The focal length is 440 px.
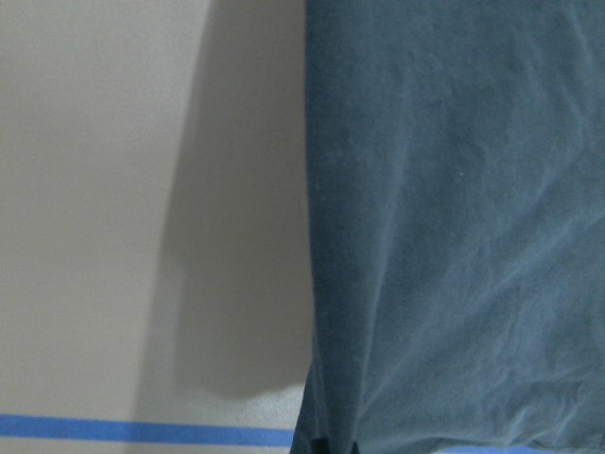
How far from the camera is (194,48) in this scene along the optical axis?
0.537 feet

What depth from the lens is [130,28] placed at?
156mm

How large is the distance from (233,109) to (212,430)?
14.4cm

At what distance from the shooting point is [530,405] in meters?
0.27

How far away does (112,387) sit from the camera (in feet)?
0.61

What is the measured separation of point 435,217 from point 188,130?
113mm

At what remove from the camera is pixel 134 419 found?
7.52 inches

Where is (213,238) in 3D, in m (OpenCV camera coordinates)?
(-0.037, 0.004, 0.182)

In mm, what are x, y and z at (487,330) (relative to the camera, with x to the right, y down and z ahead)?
(98, 54, 234)

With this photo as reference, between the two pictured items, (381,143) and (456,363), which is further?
(456,363)

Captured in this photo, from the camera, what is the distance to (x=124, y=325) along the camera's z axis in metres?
0.18

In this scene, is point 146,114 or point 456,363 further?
point 456,363

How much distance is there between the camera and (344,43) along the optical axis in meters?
0.17

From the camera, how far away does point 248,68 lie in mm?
170

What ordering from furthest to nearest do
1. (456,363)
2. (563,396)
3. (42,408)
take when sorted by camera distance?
(563,396)
(456,363)
(42,408)

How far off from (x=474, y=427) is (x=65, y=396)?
208 mm

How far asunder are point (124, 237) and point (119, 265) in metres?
0.01

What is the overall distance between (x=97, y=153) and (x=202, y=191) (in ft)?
0.13

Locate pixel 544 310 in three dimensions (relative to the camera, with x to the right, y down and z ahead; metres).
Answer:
(0.142, 0.048, 0.258)

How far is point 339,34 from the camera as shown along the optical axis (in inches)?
6.52

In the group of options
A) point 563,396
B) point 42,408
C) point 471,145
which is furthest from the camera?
point 563,396

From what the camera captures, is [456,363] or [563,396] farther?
[563,396]
